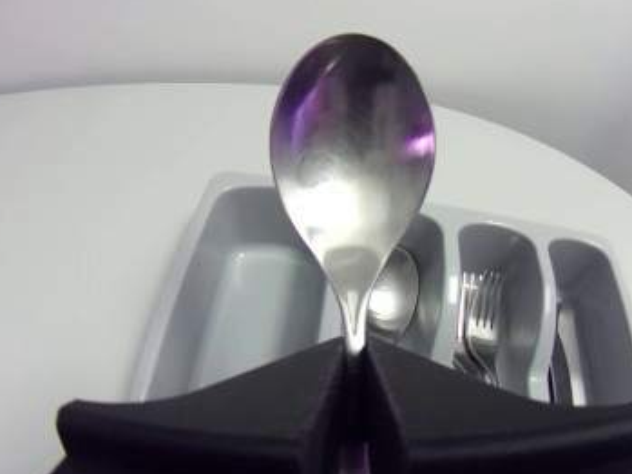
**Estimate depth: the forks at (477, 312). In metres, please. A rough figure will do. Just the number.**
0.25

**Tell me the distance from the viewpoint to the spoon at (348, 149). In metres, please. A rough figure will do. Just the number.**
0.11

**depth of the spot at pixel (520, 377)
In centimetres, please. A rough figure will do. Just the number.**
22

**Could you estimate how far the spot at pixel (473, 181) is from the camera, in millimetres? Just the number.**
368

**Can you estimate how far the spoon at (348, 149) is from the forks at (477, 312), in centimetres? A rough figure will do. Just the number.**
19

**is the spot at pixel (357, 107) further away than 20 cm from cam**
No.

